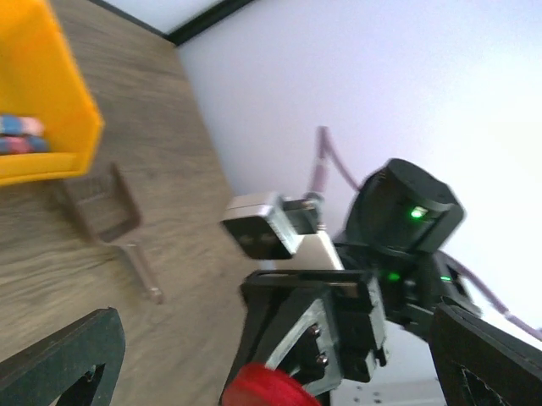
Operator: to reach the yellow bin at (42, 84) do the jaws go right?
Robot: No.
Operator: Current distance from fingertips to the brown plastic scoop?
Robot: Around 0.392m.
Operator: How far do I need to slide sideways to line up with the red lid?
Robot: Left 0.007m.
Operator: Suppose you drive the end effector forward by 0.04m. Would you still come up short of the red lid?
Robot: No.
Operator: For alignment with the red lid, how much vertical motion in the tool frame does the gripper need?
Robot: Down 0.057m.
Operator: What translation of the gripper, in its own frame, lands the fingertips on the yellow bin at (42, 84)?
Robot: Left 0.253m, up 0.042m, forward 0.308m.
